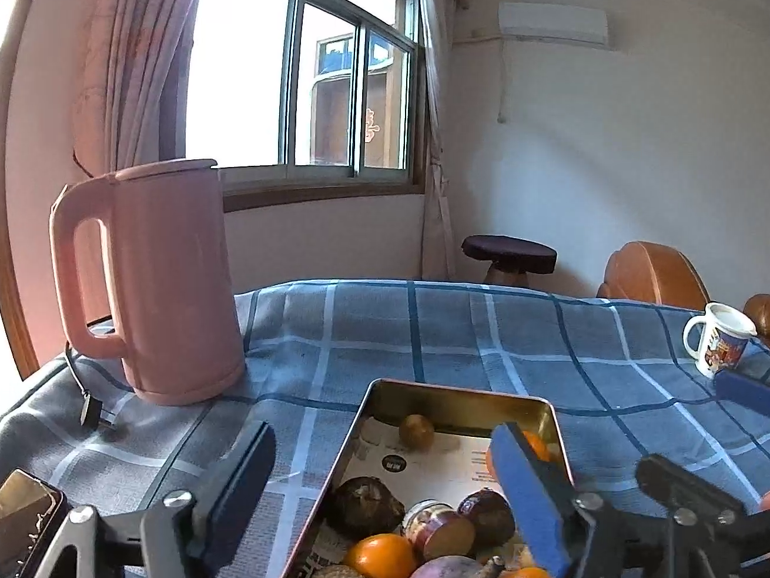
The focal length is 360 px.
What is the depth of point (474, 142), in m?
2.347
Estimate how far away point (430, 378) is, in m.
0.379
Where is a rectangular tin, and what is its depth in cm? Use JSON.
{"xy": [312, 525], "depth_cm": 17.0}
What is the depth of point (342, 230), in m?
1.720
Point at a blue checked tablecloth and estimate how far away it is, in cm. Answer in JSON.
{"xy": [437, 326], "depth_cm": 43.6}
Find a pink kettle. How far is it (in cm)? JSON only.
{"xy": [166, 284], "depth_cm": 27.6}
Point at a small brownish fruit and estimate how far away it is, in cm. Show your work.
Location: (416, 431)
Edge pixels: (416, 414), (416, 451)
Span in the image = 451 − 414 = 37 px
Actual span ≈ 3.0 cm
Distance from the camera = focal length × actual span ÷ span in the image = 360 × 3.0 ÷ 37 = 29.2 cm
